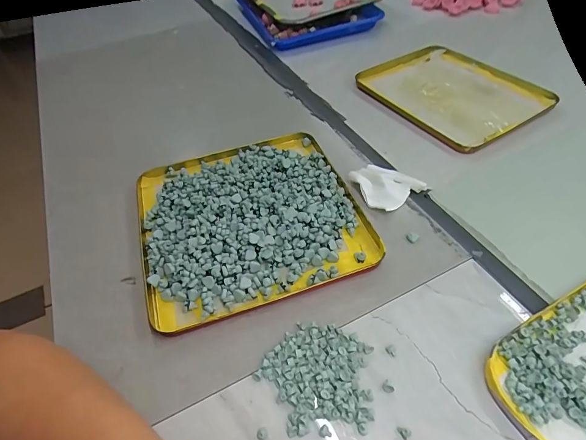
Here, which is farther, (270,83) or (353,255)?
(270,83)

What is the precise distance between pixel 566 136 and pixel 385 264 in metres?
0.340

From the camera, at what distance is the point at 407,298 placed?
1.165 ft

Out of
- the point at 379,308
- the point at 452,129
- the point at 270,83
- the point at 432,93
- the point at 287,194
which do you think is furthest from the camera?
the point at 270,83

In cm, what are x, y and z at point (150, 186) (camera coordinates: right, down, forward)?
(-18.9, -4.4, 48.9)

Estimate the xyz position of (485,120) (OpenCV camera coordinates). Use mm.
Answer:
(277, -142, 530)

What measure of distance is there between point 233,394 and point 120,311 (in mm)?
148

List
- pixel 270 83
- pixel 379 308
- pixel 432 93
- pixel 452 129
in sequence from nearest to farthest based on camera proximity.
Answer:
pixel 379 308
pixel 452 129
pixel 432 93
pixel 270 83

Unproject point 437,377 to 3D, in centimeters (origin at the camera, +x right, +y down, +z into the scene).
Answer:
(11.8, 12.9, 30.4)

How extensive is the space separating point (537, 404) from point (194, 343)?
28.3cm

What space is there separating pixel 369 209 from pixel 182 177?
9.27 inches

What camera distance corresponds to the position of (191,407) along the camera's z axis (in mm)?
300

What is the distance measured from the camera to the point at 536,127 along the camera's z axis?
512 millimetres

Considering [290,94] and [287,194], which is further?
[290,94]

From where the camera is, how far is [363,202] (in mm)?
432

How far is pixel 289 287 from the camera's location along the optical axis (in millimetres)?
359

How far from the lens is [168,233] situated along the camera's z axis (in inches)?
16.11

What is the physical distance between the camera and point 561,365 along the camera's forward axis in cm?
28.6

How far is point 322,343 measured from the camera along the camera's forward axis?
323 mm

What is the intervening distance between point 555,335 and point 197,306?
1.047 ft

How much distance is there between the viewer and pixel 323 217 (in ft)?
1.344

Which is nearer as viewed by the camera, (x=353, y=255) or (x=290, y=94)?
(x=353, y=255)

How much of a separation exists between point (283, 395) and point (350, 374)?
0.057 meters
